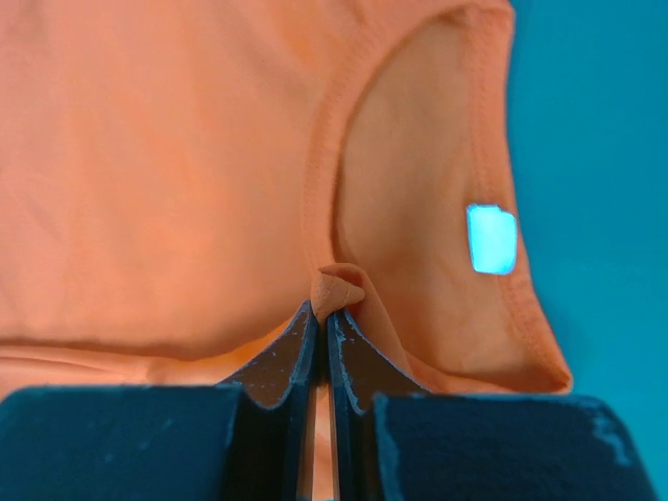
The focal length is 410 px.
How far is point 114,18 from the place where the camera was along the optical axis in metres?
0.193

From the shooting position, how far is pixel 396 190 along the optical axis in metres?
0.173

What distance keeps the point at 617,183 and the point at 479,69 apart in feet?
0.216

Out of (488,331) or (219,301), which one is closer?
(488,331)

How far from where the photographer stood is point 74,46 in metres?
0.204

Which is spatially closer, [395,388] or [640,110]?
[395,388]

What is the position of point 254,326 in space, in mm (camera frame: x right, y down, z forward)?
(-42, 38, 216)

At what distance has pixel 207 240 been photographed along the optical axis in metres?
0.209

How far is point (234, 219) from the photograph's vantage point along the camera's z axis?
20.0 centimetres

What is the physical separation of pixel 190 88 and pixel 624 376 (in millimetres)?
227

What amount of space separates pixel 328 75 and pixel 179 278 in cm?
13.2

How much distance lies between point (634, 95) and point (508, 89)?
0.041 m

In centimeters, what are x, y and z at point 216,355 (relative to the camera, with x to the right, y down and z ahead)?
(-6.7, 5.8, 23.2)

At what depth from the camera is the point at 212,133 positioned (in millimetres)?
193

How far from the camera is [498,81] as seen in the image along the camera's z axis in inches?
5.92

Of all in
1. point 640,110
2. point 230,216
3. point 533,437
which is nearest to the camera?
point 533,437

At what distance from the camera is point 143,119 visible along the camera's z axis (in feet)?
0.665
